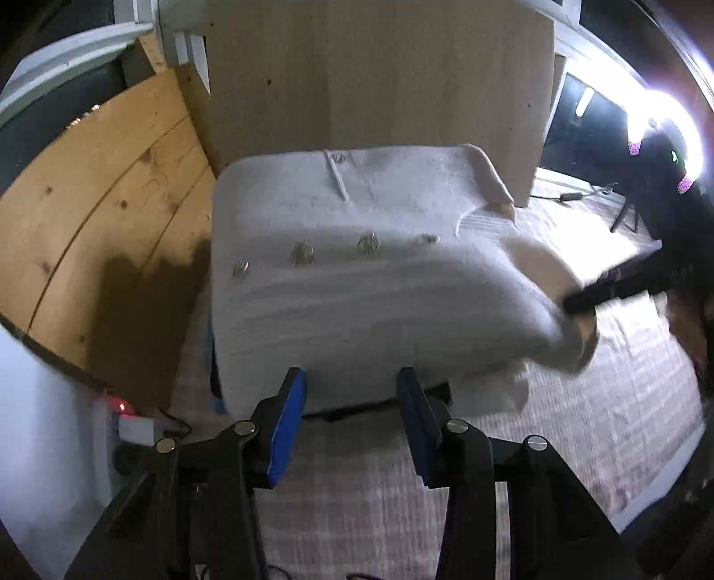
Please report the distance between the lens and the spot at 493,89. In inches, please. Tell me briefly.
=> Roughly 10.8 inches from the viewpoint.
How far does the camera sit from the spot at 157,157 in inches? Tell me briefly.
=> Somewhere near 9.4 inches.
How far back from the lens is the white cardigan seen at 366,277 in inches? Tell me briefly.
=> Roughly 5.4 inches.
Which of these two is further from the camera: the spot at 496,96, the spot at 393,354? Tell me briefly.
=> The spot at 496,96, it's more distant.
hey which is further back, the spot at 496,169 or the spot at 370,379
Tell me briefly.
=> The spot at 496,169 is further away.
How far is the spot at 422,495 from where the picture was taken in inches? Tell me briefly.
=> Depth: 8.3 inches.
